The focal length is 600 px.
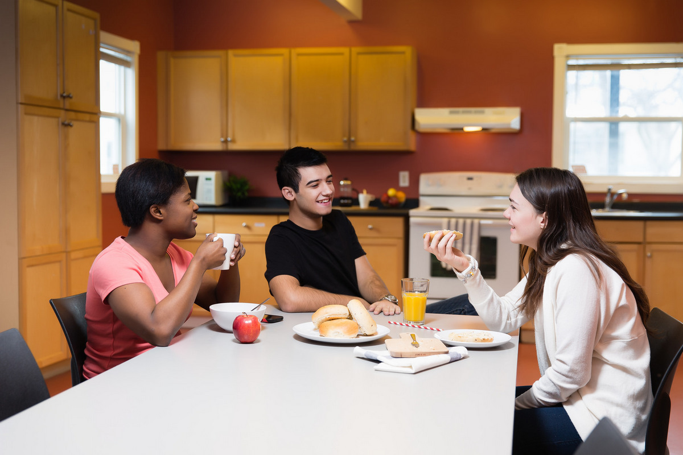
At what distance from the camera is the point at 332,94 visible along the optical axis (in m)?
4.59

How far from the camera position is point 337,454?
85 centimetres

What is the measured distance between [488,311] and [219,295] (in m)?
0.89

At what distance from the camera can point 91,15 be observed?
3.50 metres

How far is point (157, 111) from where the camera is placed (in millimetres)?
4883

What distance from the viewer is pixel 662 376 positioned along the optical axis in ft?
4.49

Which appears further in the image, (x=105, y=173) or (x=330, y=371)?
(x=105, y=173)

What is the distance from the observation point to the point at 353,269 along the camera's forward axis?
2387 mm

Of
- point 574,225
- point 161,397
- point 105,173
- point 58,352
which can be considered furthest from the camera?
point 105,173

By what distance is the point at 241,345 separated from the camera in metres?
1.46

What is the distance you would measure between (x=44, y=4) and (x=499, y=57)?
320cm

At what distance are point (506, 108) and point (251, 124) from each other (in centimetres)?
198

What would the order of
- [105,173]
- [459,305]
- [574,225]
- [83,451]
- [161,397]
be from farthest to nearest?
[105,173], [459,305], [574,225], [161,397], [83,451]

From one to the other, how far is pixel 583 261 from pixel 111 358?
4.03ft

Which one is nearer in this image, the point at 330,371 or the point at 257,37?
the point at 330,371

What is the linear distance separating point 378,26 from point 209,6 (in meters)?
1.47

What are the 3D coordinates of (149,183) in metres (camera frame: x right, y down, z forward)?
(-0.55, -0.13, 1.71)

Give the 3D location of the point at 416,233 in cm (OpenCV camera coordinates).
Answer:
(52, 4, 416)

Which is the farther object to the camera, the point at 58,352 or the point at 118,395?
the point at 58,352

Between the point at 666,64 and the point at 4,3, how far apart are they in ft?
14.5

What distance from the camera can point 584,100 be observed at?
4.69m

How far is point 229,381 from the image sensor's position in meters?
1.17

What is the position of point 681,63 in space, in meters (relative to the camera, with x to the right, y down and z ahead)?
(2.56, -1.23, 4.50)
